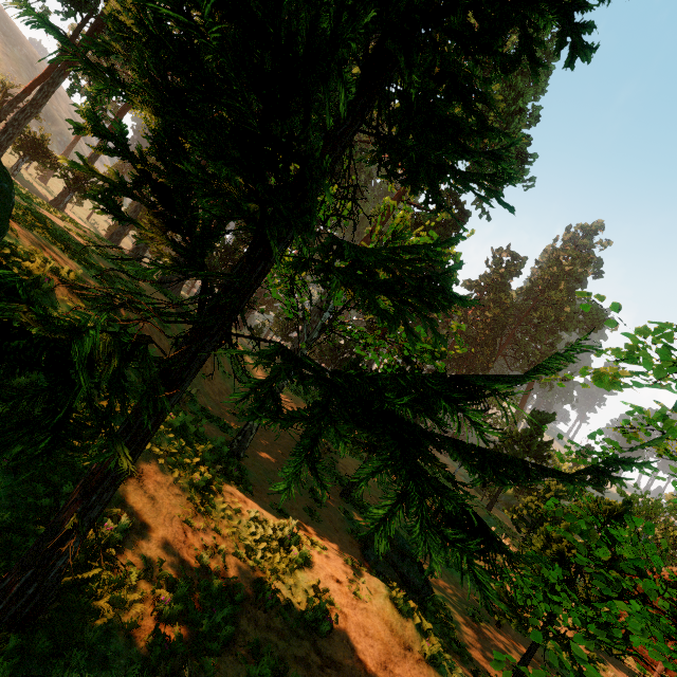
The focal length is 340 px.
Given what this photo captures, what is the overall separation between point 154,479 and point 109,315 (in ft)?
17.8

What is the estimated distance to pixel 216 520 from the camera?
7.93 meters

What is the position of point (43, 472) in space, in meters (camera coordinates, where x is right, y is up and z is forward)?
(-5.14, -2.33, 5.91)

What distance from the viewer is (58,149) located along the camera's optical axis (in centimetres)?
7512

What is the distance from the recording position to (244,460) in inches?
512

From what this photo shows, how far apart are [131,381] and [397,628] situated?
345 inches

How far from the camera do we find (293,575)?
7.79 metres

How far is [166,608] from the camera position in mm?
5352

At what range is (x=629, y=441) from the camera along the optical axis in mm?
9852

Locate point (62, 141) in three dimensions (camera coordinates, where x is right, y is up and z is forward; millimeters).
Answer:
(-62683, 44877, 77000)

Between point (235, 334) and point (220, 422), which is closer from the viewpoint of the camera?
point (235, 334)

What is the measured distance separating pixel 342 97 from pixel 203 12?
45.7 inches

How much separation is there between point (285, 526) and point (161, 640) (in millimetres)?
4343

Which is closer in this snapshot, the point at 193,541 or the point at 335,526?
the point at 193,541

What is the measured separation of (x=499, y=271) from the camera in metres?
55.9

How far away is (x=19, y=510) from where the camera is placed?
17.2 ft

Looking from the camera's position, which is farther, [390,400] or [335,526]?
[335,526]

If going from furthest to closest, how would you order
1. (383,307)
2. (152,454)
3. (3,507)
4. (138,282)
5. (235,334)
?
(138,282)
(383,307)
(152,454)
(3,507)
(235,334)

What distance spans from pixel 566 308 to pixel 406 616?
59.2m

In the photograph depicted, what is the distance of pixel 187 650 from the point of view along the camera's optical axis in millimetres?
5160

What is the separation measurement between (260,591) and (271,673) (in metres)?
1.49

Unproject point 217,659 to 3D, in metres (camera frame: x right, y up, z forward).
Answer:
(-1.89, -5.01, 5.29)

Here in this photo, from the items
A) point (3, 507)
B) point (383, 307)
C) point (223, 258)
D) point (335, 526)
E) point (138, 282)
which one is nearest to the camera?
point (3, 507)
